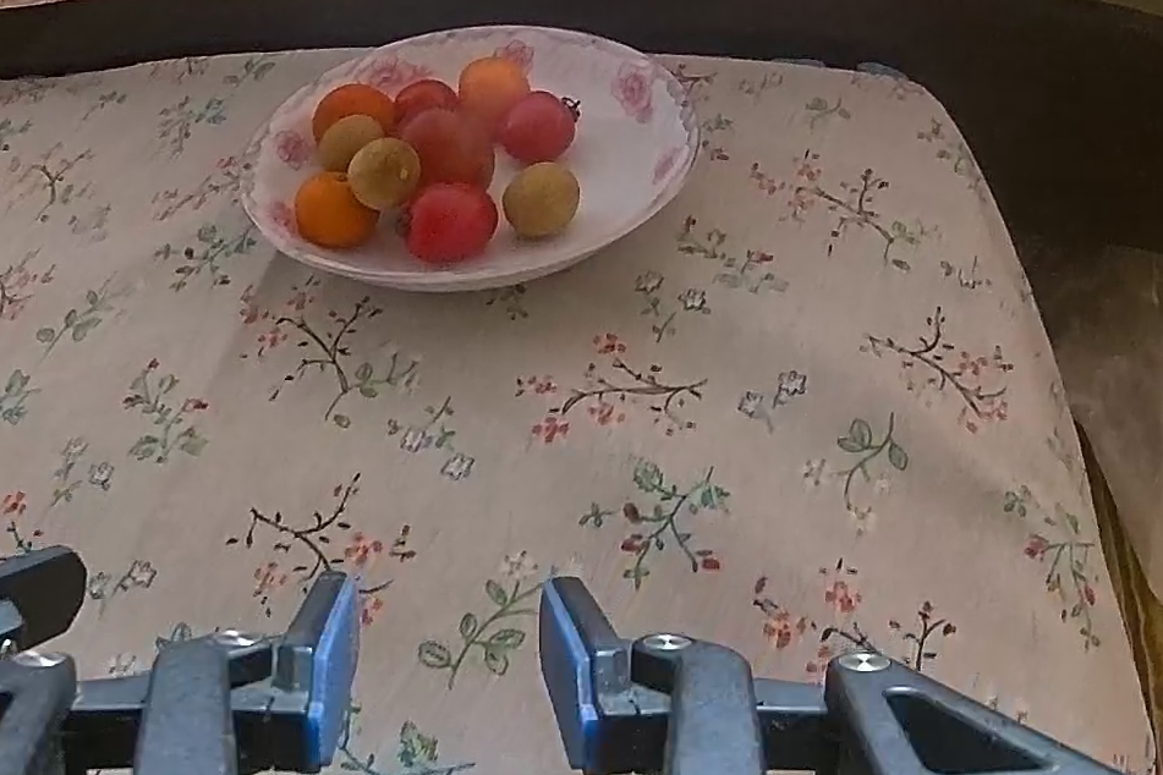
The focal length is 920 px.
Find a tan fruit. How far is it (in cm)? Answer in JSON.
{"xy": [385, 168], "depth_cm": 31.8}
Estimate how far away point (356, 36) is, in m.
0.473
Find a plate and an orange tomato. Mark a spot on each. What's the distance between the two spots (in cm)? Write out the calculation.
Plate: pixel (630, 157), depth ≈ 35.8 cm
Orange tomato: pixel (330, 218), depth ≈ 33.4 cm
Offset in the image plane ≈ 12.1 cm
Depth offset = 35.8 − 33.4 = 2.4 cm
Distance = √(offset in the image plane² + depth offset²) = √(12.1² + 2.4²) = 12.3 cm
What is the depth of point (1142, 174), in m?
0.400
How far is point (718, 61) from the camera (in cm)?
41.5
